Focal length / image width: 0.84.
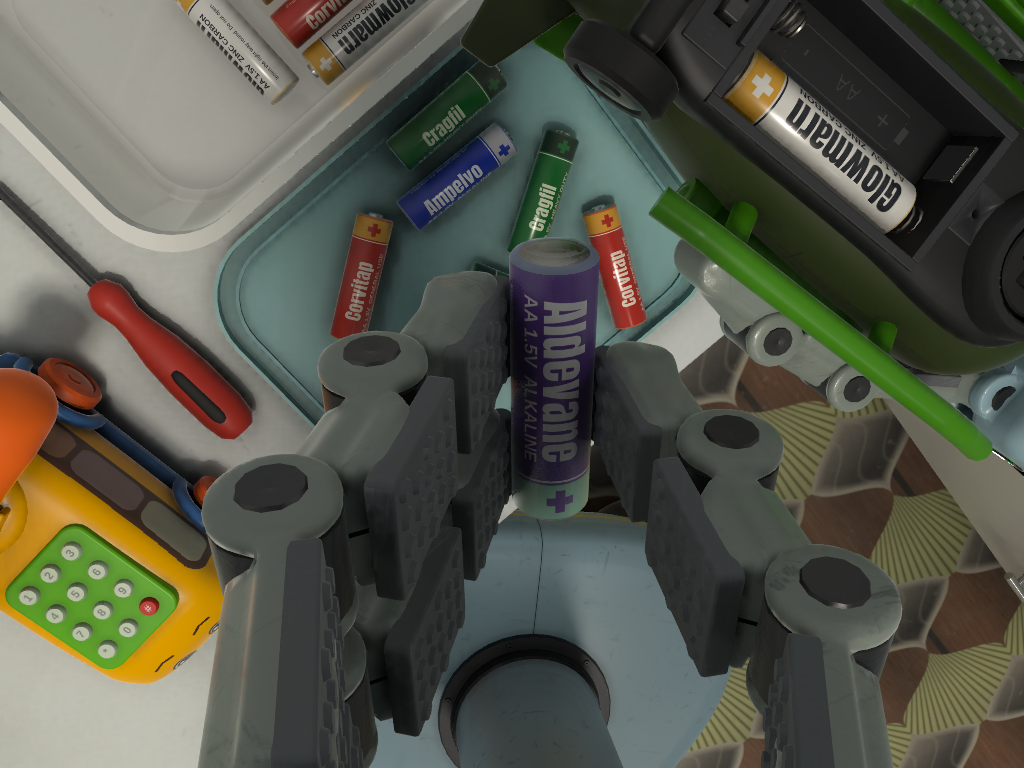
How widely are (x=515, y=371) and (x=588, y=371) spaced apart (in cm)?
1.2

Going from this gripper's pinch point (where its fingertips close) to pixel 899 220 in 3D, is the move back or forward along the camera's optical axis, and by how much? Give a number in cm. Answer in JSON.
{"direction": "forward", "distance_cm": 4.1}

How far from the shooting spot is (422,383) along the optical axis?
117 millimetres

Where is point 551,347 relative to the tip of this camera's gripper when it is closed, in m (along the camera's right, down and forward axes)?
(0.000, -0.011, -0.009)

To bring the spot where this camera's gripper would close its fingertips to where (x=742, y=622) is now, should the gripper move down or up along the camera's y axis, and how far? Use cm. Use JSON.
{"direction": "down", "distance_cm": 2.5}

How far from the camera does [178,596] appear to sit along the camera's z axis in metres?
0.31

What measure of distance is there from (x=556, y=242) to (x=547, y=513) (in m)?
0.05

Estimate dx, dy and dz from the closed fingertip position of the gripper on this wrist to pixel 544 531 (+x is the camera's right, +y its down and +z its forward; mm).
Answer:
(29, 157, 799)

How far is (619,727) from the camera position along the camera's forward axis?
100.3 centimetres

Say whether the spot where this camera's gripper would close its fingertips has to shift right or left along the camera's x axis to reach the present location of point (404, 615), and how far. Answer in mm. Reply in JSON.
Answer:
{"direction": "left", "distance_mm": 21}

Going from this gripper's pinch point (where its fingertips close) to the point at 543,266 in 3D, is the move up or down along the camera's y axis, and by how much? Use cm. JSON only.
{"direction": "up", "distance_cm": 2.3}

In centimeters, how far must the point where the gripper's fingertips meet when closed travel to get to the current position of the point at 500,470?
1.3

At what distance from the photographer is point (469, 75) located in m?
0.32

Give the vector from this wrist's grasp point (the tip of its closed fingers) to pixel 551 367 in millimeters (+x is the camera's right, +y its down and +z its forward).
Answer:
(0, -7, -8)

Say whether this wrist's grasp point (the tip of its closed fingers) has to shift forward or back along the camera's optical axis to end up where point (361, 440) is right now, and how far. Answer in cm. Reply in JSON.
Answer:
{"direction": "back", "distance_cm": 4.5}

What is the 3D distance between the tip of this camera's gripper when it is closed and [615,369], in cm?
1.4

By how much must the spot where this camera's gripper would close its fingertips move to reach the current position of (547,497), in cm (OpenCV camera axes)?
(0.0, 1.5, 0.6)

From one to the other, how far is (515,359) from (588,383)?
0.01 m

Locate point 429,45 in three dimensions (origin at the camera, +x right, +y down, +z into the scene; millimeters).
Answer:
(-27, -110, 280)

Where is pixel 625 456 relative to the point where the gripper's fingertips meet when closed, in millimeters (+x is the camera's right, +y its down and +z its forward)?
(11, 6, -14)
